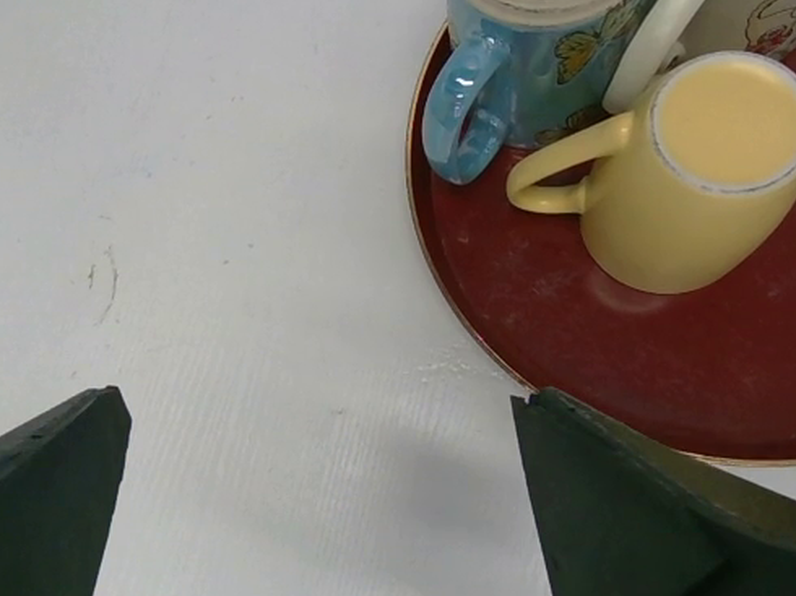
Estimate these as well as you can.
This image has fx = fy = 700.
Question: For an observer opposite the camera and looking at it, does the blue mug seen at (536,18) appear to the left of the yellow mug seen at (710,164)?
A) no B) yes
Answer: A

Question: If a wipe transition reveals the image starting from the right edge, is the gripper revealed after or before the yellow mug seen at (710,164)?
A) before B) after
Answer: B

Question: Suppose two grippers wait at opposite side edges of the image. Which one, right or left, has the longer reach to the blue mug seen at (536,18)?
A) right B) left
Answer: B

